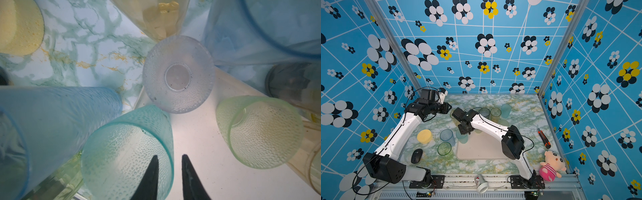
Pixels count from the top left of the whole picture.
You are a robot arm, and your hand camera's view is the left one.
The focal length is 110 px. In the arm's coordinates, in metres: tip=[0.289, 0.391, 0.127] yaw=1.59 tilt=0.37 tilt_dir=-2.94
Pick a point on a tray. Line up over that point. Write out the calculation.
Tray: pixel (200, 138)
Going straight down, the gripper lands at: (168, 161)
Offset right in the picture ≈ 0.050 m
Offset up in the picture ≈ -0.031 m, ignoring height (the point only appears above the landing spot because of the viewpoint)
Picture right, in the arm's axes = (cos(yaw), sin(yaw)) = (cos(1.59), sin(1.59)) = (-0.019, 1.000)
Picture up, in the arm's axes = (-sin(yaw), cos(yaw)) = (-1.000, -0.019)
Move = offset right * picture right + offset up * picture up = 0.050 * (-0.019, 1.000) + (-0.031) * (-1.000, -0.019) = (0.030, 0.051) m
New position = tip + move = (0.289, 0.391) + (0.030, 0.051) = (0.319, 0.442) m
Distance to move = sqrt(0.030^2 + 0.051^2) = 0.059 m
Already lined up (within 0.02 m)? 0.059 >= 0.02, so no
